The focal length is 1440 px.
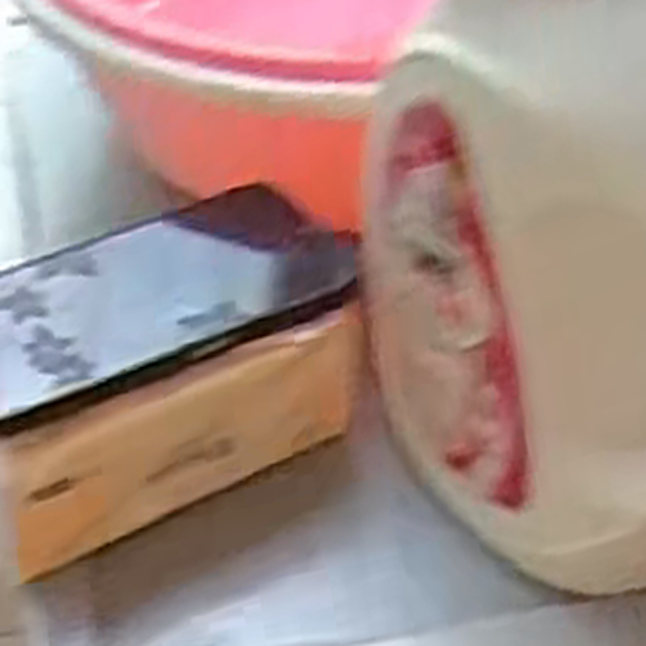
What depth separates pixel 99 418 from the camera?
515mm

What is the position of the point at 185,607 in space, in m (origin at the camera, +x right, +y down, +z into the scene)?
(-0.052, 0.108, 0.540)

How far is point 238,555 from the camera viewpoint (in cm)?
55.9

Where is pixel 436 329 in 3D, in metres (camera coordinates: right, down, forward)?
(0.040, 0.003, 0.526)

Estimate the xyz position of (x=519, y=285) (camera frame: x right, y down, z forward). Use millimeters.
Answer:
(61, -11, 461)

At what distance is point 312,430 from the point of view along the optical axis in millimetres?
581

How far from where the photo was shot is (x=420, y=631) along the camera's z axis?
52.9 cm

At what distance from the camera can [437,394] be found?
0.539 metres

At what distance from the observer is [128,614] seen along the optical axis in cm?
53.8

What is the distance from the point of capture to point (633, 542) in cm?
49.9

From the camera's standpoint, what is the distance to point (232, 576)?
55.2 centimetres

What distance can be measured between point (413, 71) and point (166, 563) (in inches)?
8.24

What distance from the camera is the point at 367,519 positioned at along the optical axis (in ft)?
1.856
